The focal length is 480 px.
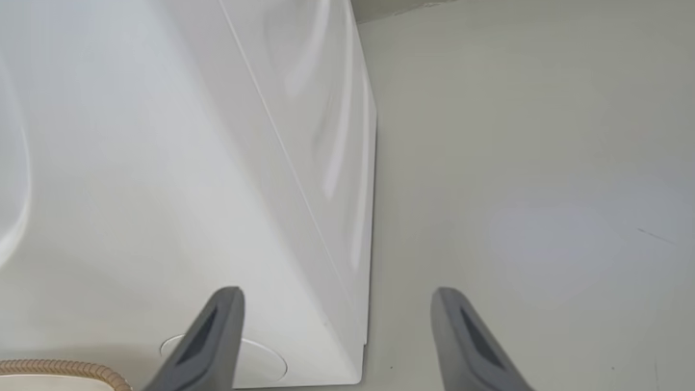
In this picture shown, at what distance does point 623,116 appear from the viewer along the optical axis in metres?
0.565

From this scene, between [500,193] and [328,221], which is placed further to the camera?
[500,193]

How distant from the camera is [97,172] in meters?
0.231

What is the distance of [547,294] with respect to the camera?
441 mm

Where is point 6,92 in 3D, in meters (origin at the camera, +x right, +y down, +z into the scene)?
(-0.156, -0.047, 0.210)

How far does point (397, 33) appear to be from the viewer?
2.735ft

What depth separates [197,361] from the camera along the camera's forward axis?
80 millimetres

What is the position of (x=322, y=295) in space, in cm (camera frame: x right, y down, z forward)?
(-1.7, 6.9, 32.6)

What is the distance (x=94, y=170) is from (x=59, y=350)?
25.4 cm

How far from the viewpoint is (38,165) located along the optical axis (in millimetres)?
228

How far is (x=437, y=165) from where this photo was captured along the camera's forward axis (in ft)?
1.942

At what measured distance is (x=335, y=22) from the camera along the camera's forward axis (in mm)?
474

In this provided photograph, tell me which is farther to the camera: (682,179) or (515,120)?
(515,120)

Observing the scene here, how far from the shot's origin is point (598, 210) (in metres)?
0.488

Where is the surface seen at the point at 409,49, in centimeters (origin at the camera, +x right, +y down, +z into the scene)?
(10.0, -23.4, 78.4)

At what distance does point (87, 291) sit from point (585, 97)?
58.1 cm

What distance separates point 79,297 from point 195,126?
19.6 centimetres

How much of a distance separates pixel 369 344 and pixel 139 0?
36.6 centimetres

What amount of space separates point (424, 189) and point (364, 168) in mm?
86

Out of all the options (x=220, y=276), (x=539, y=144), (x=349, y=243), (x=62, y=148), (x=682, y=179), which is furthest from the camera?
(x=539, y=144)

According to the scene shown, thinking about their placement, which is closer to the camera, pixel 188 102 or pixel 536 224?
pixel 188 102

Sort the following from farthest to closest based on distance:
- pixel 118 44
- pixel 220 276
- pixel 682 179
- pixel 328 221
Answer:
1. pixel 682 179
2. pixel 328 221
3. pixel 220 276
4. pixel 118 44

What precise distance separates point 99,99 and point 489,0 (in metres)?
0.761
